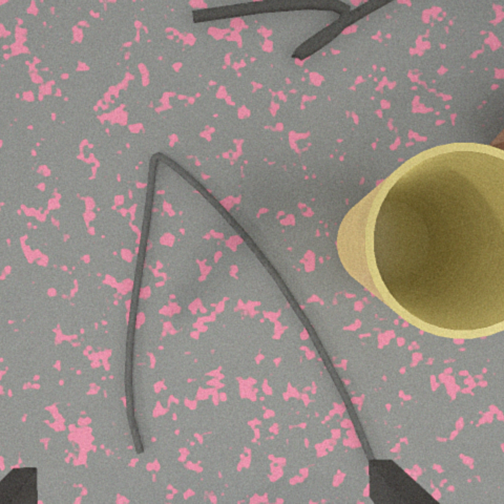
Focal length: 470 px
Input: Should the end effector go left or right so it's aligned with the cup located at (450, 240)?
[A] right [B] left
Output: A
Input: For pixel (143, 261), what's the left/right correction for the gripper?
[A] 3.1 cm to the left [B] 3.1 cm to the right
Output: A
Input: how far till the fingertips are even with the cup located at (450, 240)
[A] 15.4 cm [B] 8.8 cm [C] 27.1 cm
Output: B
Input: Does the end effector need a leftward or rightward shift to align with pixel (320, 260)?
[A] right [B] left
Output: A
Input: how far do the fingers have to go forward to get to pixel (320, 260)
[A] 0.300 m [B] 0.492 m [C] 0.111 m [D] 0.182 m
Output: C
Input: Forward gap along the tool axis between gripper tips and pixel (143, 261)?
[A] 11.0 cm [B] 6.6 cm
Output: A
